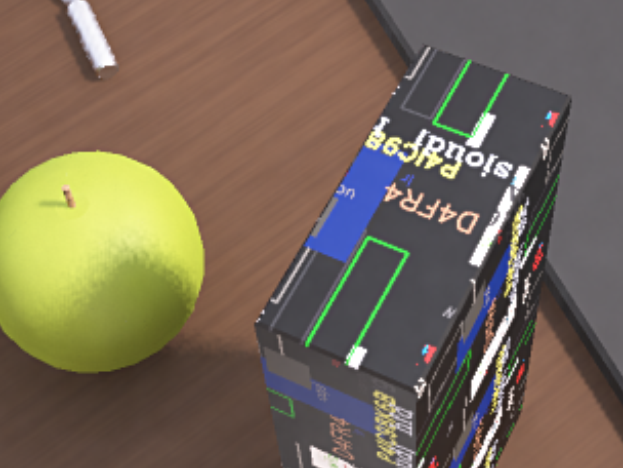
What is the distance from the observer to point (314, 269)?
0.302 meters

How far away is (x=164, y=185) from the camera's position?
462mm

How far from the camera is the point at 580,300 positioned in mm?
478

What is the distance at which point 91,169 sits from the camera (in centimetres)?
45.3

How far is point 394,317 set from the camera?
0.294 metres

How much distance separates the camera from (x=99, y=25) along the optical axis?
56.8 centimetres

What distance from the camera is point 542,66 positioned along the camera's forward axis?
535 millimetres

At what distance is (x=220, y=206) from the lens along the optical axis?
523 mm

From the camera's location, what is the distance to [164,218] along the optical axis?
0.451 meters
